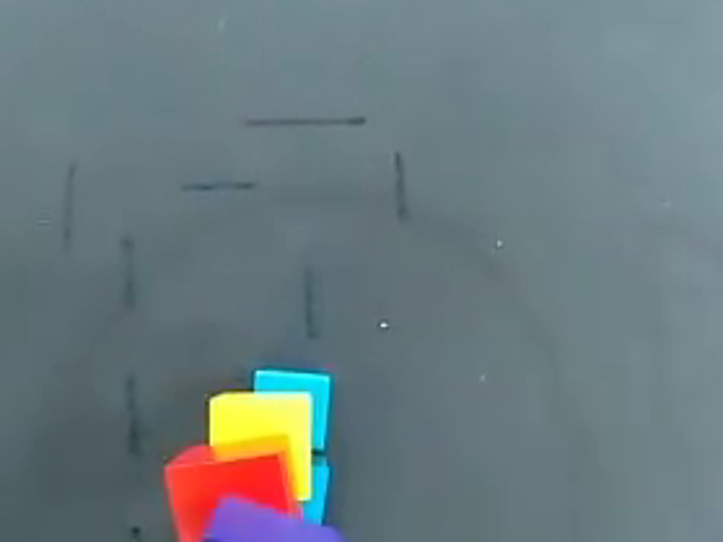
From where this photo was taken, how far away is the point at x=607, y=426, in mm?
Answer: Roughly 261 mm.
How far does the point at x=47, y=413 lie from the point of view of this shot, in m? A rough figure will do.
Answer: Roughly 0.22 m from the viewpoint.
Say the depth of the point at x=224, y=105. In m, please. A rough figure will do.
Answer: The point at x=224, y=105 sits about 0.26 m away.
